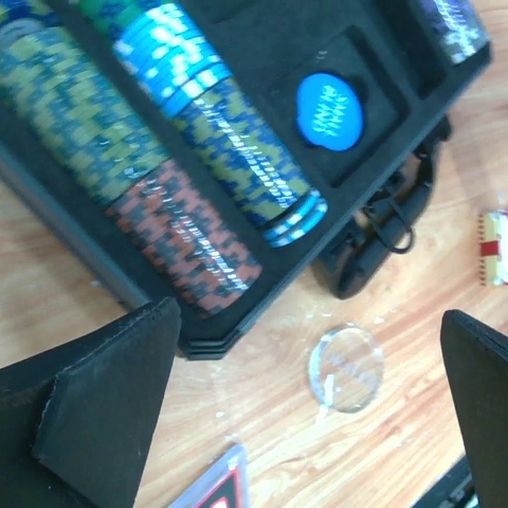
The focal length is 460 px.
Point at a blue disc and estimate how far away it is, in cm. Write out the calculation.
Pixel: (329, 106)
Endpoints: (330, 74), (330, 149)
Apparent span = 149 - 74 = 75 px
Real span ≈ 4.9 cm
Distance = focal length * real span / apparent span = 460 * 4.9 / 75 = 30.1 cm
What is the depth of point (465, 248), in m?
0.398
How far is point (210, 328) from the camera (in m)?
0.218
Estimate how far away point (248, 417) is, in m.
0.276
